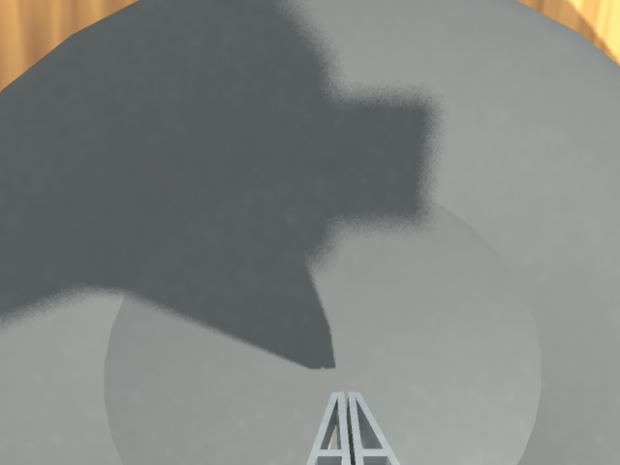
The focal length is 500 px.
(1) need distance the plate at 311,235 to the spot at pixel 310,145
(Unit: centimeters)
Solution: 2.4 cm
(2) Distance of the spot at pixel 538,378 from the lens (centimeters)?
Solution: 14.6 cm
(3) How far do you reckon the spot at pixel 550,283 is from the spot at pixel 521,218 (centimeters)?
Solution: 2.1 cm
(4) What depth would a depth sensor at the camera report for the spot at pixel 550,283 (centimeters)?
Solution: 13.8 cm
(5) At what distance from the camera does the plate at 311,235 appear (centimeters)?
Solution: 13.5 cm
